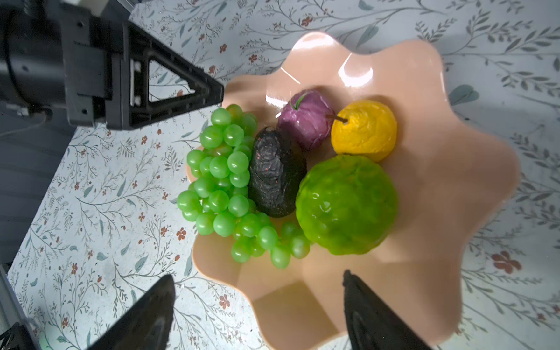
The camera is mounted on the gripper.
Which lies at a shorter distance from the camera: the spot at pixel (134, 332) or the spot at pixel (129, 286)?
spot at pixel (134, 332)
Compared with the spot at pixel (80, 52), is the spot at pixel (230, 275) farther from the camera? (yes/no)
Yes.
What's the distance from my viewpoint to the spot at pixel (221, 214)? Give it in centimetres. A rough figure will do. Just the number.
18
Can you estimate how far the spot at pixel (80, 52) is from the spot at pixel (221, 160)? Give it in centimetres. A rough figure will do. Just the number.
11
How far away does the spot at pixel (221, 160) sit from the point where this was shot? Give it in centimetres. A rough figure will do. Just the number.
18
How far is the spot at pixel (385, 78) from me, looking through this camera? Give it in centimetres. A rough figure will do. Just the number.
19
